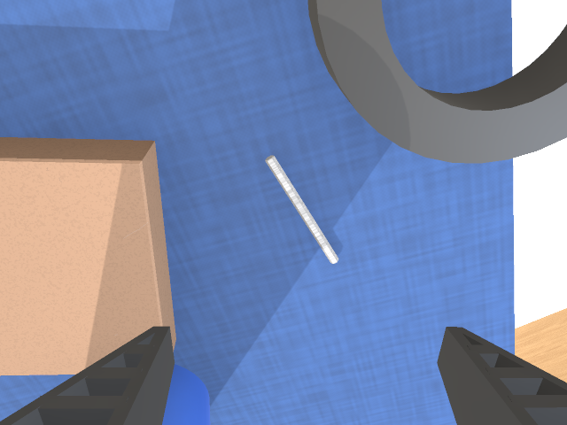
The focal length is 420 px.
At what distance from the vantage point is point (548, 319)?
1.336m

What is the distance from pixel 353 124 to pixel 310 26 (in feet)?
0.126

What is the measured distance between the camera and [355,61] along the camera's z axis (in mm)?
124

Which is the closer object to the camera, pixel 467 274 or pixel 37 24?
pixel 37 24

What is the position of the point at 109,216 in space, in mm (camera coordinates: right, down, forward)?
(-61, 1, 146)

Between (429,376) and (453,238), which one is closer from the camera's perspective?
(453,238)

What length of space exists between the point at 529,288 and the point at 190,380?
0.174m

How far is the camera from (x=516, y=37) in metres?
0.148

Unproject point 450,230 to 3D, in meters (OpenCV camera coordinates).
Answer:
(0.073, 0.008, 0.183)

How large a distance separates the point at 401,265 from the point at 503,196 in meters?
0.052

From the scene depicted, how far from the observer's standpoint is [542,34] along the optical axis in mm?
148

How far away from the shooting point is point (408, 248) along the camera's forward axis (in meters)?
0.187

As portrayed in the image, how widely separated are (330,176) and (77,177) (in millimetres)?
92

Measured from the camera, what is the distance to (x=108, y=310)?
0.166 meters

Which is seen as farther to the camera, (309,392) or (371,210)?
(309,392)

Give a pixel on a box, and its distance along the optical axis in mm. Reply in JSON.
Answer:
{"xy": [79, 251], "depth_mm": 152}

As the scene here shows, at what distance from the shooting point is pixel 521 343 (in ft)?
4.535

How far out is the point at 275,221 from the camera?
176 mm
